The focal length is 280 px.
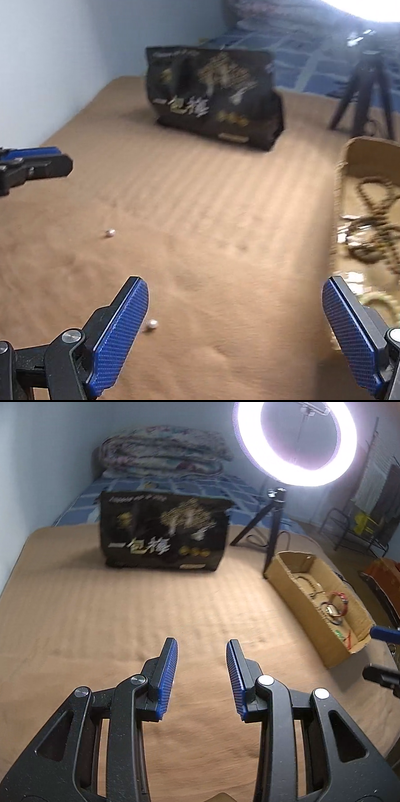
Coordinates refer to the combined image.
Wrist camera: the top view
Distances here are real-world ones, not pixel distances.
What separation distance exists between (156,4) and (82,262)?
0.773 metres

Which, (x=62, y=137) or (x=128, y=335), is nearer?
(x=128, y=335)

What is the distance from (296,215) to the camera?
309 millimetres

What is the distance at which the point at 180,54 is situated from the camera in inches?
15.31

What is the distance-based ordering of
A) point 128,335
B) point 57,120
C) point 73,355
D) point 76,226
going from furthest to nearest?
point 57,120, point 76,226, point 128,335, point 73,355

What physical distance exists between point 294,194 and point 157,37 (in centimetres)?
71.4

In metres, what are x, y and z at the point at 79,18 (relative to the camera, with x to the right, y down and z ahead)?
(-0.306, -0.435, 0.516)

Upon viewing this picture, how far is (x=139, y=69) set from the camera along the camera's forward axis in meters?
0.754

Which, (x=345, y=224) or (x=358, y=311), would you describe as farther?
(x=345, y=224)

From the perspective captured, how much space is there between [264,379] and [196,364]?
0.061m

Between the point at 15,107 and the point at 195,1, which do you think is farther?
the point at 195,1

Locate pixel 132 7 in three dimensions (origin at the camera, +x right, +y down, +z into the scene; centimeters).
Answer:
(-20.9, -54.1, 62.7)

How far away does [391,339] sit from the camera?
60mm

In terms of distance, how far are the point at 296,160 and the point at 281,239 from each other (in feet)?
0.459

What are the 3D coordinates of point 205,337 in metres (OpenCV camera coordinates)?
(0.002, 0.125, 0.231)

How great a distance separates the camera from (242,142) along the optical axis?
0.411 meters

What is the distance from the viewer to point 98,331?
0.078 metres

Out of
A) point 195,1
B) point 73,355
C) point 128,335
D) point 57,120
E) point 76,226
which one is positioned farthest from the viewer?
point 195,1

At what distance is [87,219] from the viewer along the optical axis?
1.190ft

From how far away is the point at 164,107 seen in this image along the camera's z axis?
0.463 meters

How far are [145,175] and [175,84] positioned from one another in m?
0.159

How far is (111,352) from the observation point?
0.076 meters

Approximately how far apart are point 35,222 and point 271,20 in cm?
106.7
